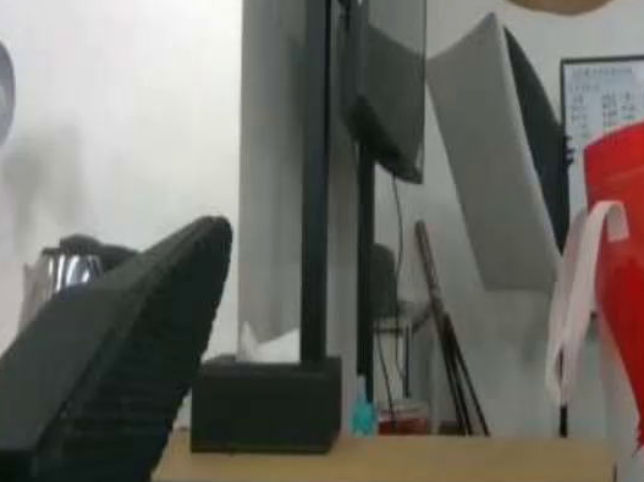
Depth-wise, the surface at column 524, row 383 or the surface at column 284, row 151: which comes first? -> The surface at column 284, row 151
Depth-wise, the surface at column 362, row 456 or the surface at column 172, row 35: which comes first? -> The surface at column 362, row 456
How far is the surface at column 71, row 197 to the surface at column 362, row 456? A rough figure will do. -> 609 millimetres
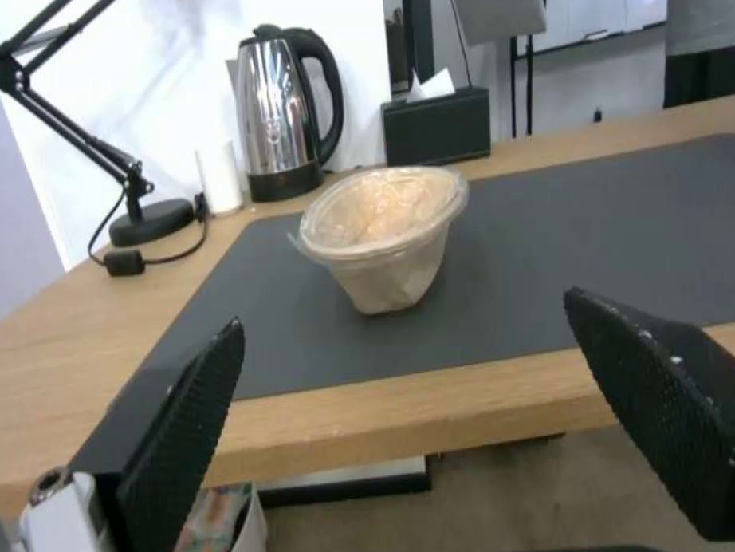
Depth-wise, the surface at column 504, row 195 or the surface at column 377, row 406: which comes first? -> The surface at column 377, row 406
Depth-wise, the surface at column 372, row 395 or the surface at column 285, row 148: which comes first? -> The surface at column 372, row 395
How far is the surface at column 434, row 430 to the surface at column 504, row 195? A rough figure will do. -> 372 millimetres
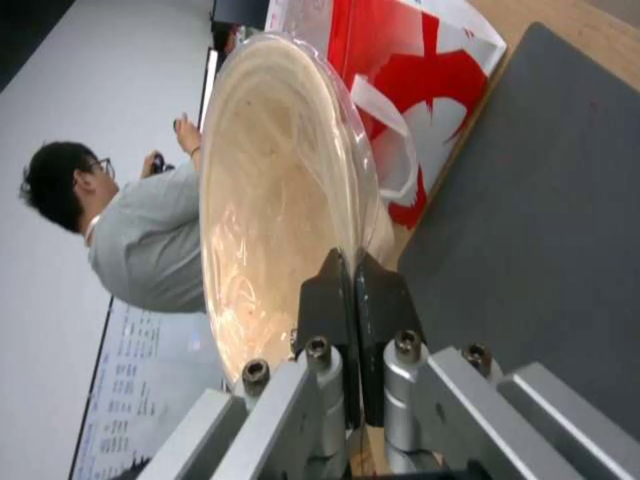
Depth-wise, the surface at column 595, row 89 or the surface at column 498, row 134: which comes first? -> The surface at column 595, row 89
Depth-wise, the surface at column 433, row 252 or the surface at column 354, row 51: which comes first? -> The surface at column 354, row 51
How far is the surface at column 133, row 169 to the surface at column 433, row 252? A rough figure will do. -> 3379 millimetres
